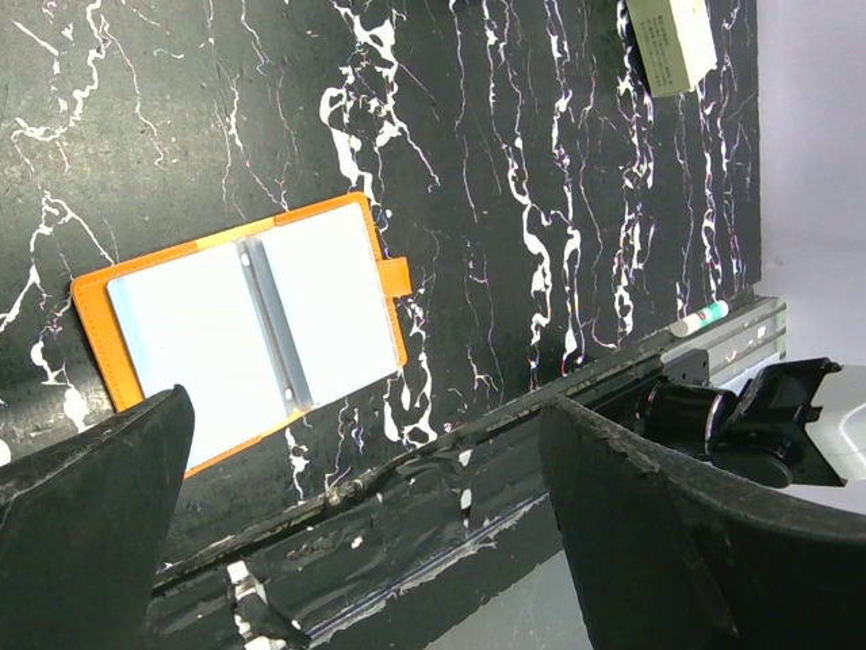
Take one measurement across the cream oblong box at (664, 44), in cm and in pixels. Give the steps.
Physical size ≈ 5.7 cm
Edges: (639, 50), (710, 34)
Apparent size = sqrt((710 - 639)^2 + (50 - 34)^2) = 73 px
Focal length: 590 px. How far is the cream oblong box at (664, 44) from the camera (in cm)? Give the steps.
Distance = focal length * physical size / apparent size = 590 * 5.7 / 73 = 46.1 cm
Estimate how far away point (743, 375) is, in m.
0.635
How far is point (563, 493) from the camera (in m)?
0.128
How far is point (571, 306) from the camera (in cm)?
44.7
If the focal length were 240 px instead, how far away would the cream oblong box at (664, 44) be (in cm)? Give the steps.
Distance = focal length * physical size / apparent size = 240 * 5.7 / 73 = 18.7 cm
